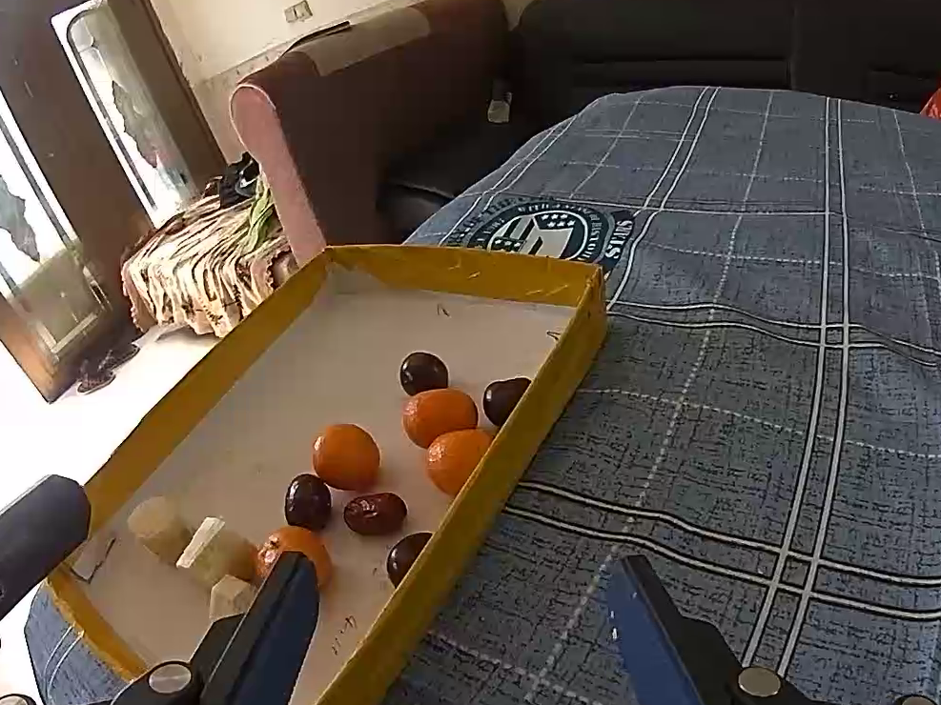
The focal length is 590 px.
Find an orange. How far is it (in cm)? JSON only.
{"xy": [434, 412], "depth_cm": 29.2}
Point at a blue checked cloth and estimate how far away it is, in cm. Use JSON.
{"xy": [863, 460], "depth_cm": 22.6}
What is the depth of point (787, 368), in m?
0.278
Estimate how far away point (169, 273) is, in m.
2.045
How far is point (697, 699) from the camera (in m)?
0.068
